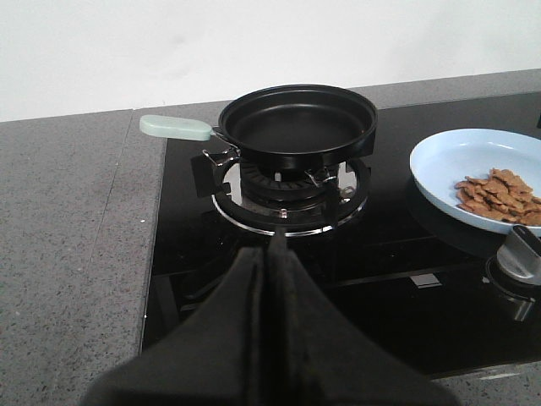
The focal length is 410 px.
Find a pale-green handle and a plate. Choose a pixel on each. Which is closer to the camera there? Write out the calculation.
Pale-green handle: at (173, 127), depth ≈ 37.1 cm
Plate: at (448, 161), depth ≈ 49.5 cm
Comparison: 37.1 < 49.5
Answer: pale-green handle
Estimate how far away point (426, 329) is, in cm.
32.0
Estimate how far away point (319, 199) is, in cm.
42.6
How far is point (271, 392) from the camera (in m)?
0.085
